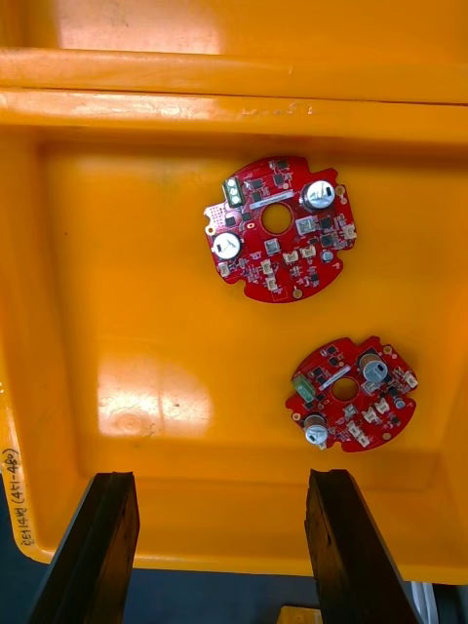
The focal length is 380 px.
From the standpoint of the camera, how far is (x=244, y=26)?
0.213 meters

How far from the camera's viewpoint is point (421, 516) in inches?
11.86

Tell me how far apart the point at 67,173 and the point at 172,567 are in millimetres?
279

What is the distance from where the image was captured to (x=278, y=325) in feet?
0.899

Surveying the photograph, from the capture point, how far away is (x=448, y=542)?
0.279 m

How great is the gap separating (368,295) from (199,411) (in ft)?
0.506

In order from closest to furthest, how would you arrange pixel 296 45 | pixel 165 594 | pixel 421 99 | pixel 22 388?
pixel 421 99 → pixel 296 45 → pixel 22 388 → pixel 165 594

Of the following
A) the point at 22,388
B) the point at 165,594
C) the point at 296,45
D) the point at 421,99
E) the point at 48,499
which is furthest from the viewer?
the point at 165,594

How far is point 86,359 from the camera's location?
0.942 ft

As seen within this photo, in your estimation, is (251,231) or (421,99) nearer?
(421,99)

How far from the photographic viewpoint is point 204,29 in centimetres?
21.3

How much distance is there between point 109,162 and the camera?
239 mm

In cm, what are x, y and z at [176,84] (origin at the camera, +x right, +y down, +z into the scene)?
(-2.1, -9.5, 16.6)

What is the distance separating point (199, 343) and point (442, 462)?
22.1 cm

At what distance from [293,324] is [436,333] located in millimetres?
103

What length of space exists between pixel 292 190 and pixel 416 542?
27.0 cm

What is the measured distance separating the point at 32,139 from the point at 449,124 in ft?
0.731

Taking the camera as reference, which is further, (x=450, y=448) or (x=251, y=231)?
(x=450, y=448)

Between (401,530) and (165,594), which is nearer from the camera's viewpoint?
(401,530)

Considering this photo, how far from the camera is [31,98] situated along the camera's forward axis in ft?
0.554

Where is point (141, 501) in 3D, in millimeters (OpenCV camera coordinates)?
(-66, 159, 304)

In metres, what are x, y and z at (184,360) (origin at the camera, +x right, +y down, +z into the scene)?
(-0.030, 0.043, 0.286)

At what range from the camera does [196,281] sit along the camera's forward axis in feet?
0.866
